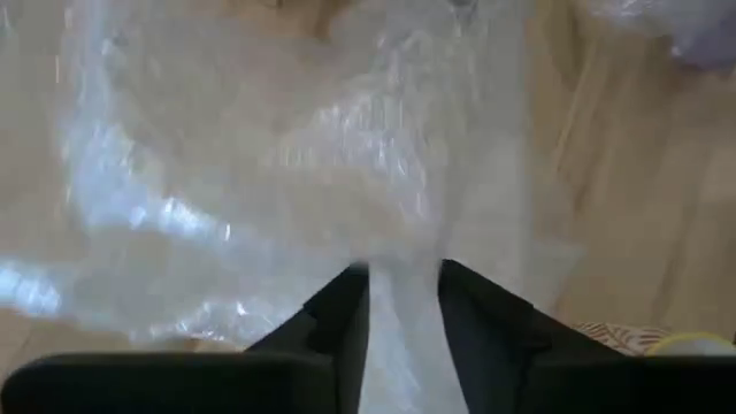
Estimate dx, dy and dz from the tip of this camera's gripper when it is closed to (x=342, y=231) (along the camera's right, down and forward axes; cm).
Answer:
(-3.1, -0.4, 16.2)

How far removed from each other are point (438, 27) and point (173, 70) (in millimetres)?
207

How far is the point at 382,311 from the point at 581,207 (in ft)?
0.61

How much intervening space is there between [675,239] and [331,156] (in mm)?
301

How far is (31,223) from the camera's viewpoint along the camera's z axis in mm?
239

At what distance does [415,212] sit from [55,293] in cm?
24.9

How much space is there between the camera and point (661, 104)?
331 millimetres

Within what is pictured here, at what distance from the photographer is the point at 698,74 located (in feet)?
1.12

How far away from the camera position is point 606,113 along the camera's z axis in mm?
320

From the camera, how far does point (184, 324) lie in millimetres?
247

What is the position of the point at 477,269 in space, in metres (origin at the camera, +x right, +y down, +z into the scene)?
(0.081, 0.044, 0.284)

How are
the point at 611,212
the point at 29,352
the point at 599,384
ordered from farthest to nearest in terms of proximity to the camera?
1. the point at 611,212
2. the point at 29,352
3. the point at 599,384

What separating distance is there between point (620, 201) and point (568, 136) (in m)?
0.07

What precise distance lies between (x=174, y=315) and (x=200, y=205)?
76 mm

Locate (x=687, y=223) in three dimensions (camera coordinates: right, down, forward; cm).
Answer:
(27.5, 1.1, 32.0)

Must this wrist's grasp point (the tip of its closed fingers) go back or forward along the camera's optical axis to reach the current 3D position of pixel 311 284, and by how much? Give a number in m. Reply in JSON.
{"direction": "forward", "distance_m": 0.154}

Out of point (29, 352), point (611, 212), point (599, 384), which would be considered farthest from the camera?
point (611, 212)

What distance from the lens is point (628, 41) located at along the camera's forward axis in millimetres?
334

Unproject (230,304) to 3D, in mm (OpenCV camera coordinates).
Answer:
(-94, 62, 249)

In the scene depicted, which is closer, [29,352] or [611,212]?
[29,352]

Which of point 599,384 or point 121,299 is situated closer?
point 599,384

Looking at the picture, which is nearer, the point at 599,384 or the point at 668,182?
the point at 599,384

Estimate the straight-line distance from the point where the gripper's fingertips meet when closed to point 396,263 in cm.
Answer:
16.6

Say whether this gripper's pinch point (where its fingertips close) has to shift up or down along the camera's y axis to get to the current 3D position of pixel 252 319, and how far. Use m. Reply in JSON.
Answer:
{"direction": "down", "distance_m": 0.054}

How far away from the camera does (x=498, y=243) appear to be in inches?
11.37

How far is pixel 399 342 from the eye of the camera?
10.52 inches

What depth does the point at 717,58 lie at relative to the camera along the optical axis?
0.34 metres
